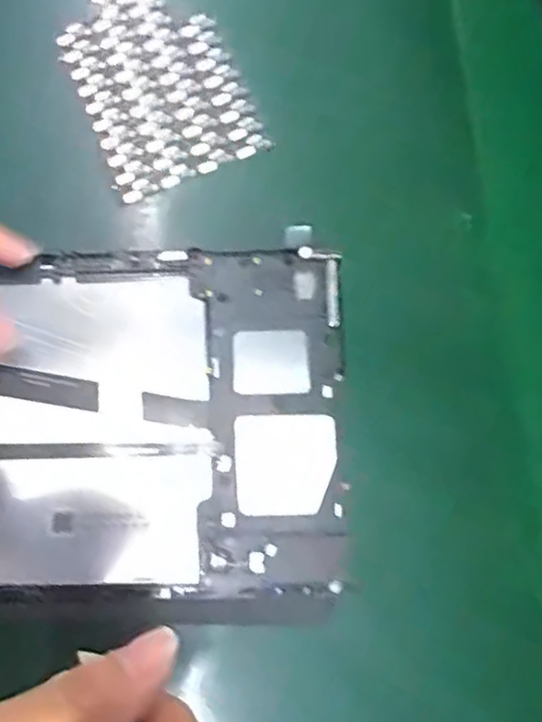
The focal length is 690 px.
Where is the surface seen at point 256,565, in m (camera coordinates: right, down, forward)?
(-0.008, 0.086, 0.285)

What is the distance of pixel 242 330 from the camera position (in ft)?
0.99

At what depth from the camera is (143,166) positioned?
33.6 cm

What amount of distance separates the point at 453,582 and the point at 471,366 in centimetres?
10.0

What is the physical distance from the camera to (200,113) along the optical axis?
0.35m

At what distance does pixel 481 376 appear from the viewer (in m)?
0.35

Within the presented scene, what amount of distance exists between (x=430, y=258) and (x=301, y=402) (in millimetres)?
105

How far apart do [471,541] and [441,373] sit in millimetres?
78

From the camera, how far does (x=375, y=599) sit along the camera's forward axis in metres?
0.32

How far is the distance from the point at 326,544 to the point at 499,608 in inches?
3.74

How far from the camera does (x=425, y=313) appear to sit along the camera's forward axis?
352 millimetres

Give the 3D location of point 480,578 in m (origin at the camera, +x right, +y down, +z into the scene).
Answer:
(0.091, 0.101, 0.332)

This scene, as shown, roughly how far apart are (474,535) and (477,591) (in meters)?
0.03

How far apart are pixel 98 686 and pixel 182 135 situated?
25.8cm

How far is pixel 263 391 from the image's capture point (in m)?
0.30

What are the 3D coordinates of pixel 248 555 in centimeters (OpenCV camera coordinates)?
(-1.1, 8.1, 28.3)

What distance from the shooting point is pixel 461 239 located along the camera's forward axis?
356 millimetres

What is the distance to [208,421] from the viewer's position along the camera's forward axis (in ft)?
0.97
